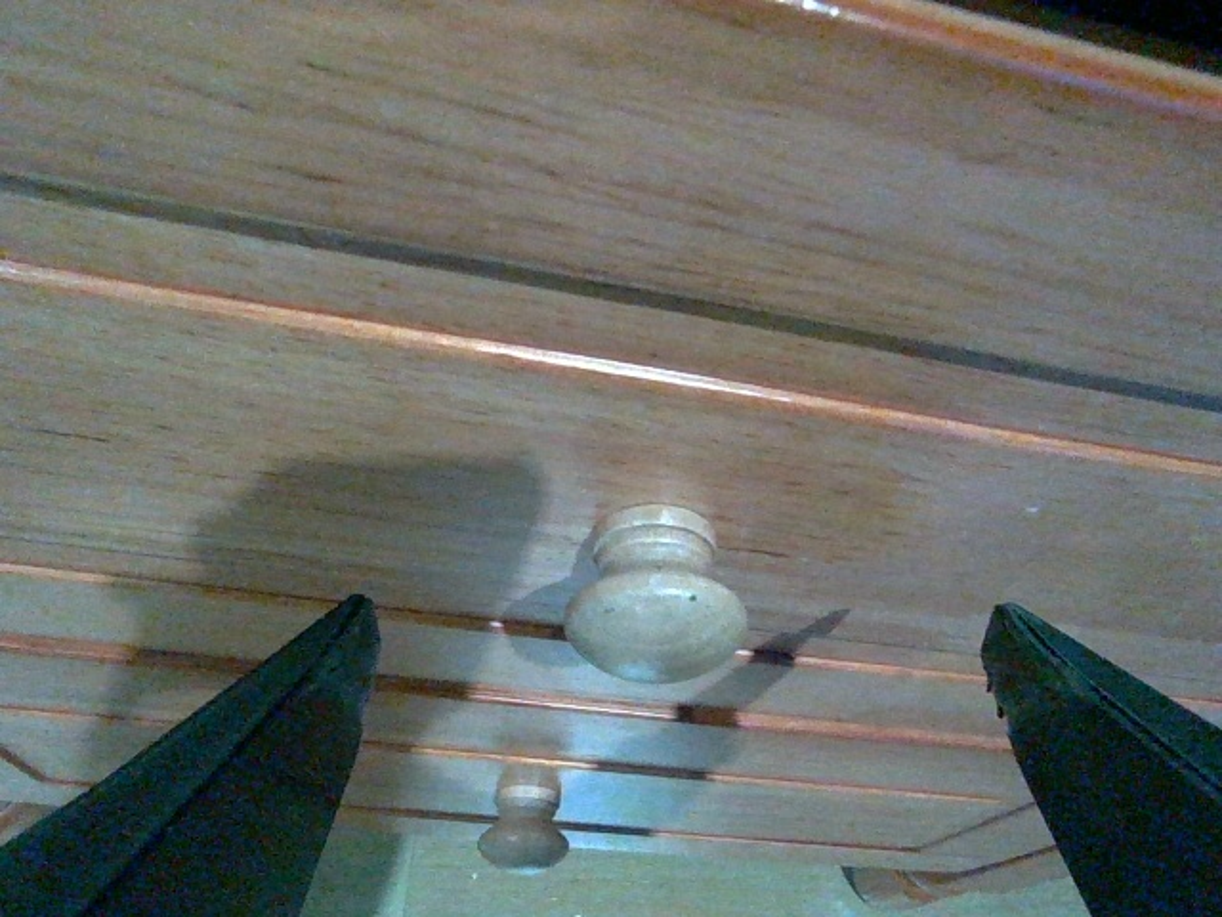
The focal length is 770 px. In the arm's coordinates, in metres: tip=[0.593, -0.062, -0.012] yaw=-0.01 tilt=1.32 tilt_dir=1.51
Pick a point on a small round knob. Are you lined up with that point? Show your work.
Small round knob: pixel (653, 598)
Going straight down, the gripper lands at: (677, 630)
Error right in the picture ~ -0.007 m
Error up in the picture ~ -0.004 m
Picture right, in the arm's axes = (cos(yaw), sin(yaw)) = (cos(-0.01), sin(-0.01)) = (1.000, -0.010)
Picture up, in the arm's axes = (-sin(yaw), cos(yaw)) = (0.010, 1.000)
Move = error right * picture right + error up * picture up = -0.007 * (1.000, -0.010) + (-0.004) * (0.010, 1.000) = (-0.007, -0.004) m
New position = tip + move = (0.593, -0.062) + (-0.007, -0.004) = (0.586, -0.066) m
Distance to move = sqrt((-0.007)**2 + (-0.004)**2) = 0.008 m
Lined up (within 0.02 m)? 0.008 < 0.02, so yes
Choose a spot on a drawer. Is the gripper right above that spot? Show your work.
Drawer: pixel (384, 440)
Going straight down, the gripper lands at: (677, 630)
Error right in the picture ~ -0.041 m
Error up in the picture ~ 0.009 m
Picture right, in the arm's axes = (cos(yaw), sin(yaw)) = (cos(-0.01), sin(-0.01)) = (1.000, -0.010)
Picture up, in the arm's axes = (-sin(yaw), cos(yaw)) = (0.010, 1.000)
Move = error right * picture right + error up * picture up = -0.041 * (1.000, -0.010) + 0.009 * (0.010, 1.000) = (-0.041, 0.009) m
New position = tip + move = (0.593, -0.062) + (-0.041, 0.009) = (0.552, -0.053) m
Distance to move = sqrt((-0.041)**2 + 0.009**2) = 0.042 m
Lined up (within 0.02 m)? 0.042 >= 0.02, so no
